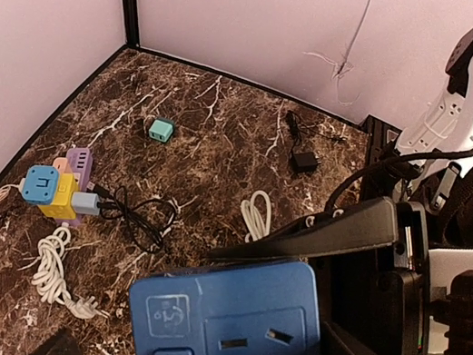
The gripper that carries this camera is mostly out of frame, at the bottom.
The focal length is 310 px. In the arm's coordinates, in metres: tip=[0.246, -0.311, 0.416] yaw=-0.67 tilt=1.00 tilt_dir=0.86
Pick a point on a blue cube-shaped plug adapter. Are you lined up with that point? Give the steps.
Blue cube-shaped plug adapter: at (232, 331)
Going straight down, the gripper lands at: (199, 346)
Error right in the image ≈ 0.010 m
Error up in the image ≈ 0.004 m
Image right, in the arm's axes = (cos(yaw), sin(yaw)) = (cos(-0.67), sin(-0.67)) = (0.784, -0.621)
Image up, in the arm's axes = (-sin(yaw), cos(yaw)) = (0.621, 0.784)
Move = error right * image right + error up * image up = 0.010 * (0.784, -0.621) + 0.004 * (0.621, 0.784) = (0.010, -0.003) m
Goal = tip + move = (0.246, -0.311) + (0.010, -0.003) = (0.256, -0.314) m
Length of the move = sqrt(0.010^2 + (-0.003)^2) = 0.010 m
Lined up (within 0.02 m)? 0.010 < 0.02, so yes
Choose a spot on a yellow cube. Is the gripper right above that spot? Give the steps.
Yellow cube: at (59, 209)
Going straight down, the gripper lands at: (199, 346)
Error right in the image ≈ -0.205 m
Error up in the image ≈ 0.223 m
Image right, in the arm's axes = (cos(yaw), sin(yaw)) = (cos(-0.67), sin(-0.67)) = (0.784, -0.621)
Image up, in the arm's axes = (-sin(yaw), cos(yaw)) = (0.621, 0.784)
Move = error right * image right + error up * image up = -0.205 * (0.784, -0.621) + 0.223 * (0.621, 0.784) = (-0.022, 0.302) m
Goal = tip + move = (0.246, -0.311) + (-0.022, 0.302) = (0.224, -0.009) m
Length of the move = sqrt((-0.022)^2 + 0.302^2) = 0.303 m
Lined up (within 0.02 m)? 0.303 >= 0.02, so no
